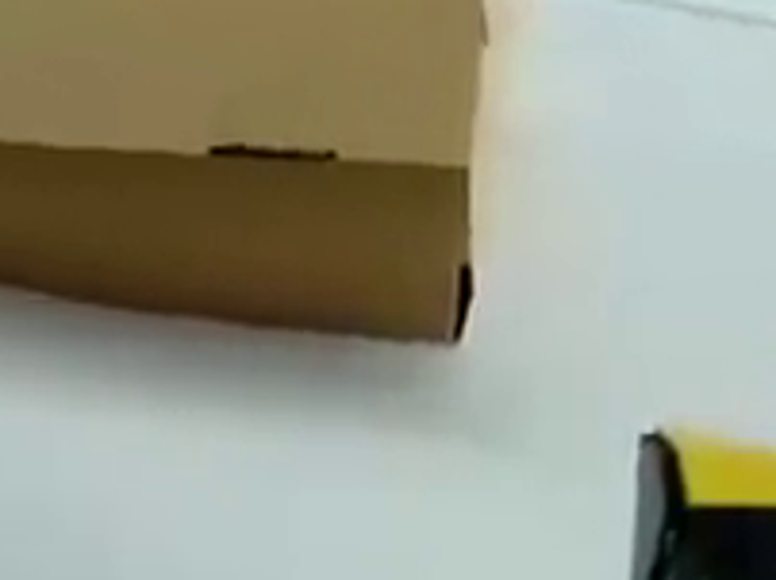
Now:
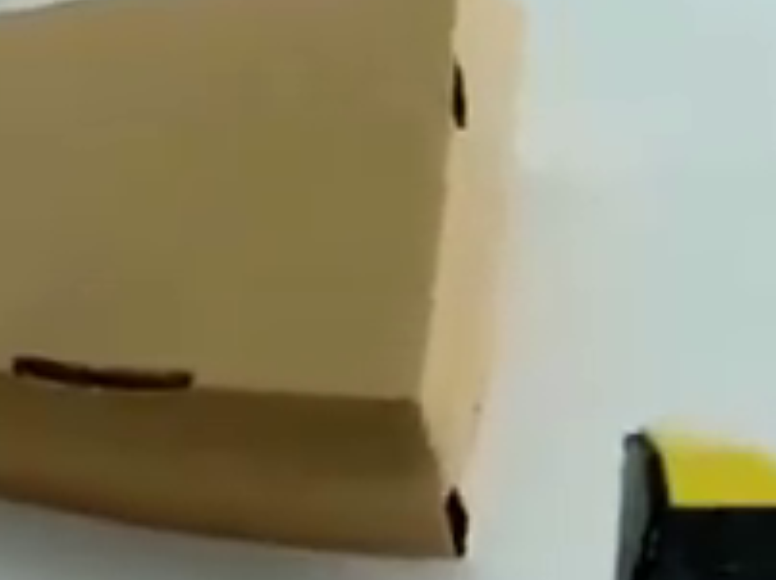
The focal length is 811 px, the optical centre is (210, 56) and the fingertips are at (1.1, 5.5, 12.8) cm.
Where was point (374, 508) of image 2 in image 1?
[393, 281]
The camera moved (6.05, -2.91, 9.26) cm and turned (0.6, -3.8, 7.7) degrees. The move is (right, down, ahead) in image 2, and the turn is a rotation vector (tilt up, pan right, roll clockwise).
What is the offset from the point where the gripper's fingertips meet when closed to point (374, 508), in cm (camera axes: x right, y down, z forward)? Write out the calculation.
In image 1: (393, 281)
Lens distortion: too large to triangulate
Estimated depth ≈ 15.4 cm
Right of the camera ≈ 3.5 cm
Down from the camera ≈ 9.8 cm
From the fingertips = (right, down, depth) - fingertips = (3.5, 9.8, 15.4) - (1.1, 5.5, 12.8) = (2.4, 4.3, 2.6) cm
Would closing now pinch that exact spot? no
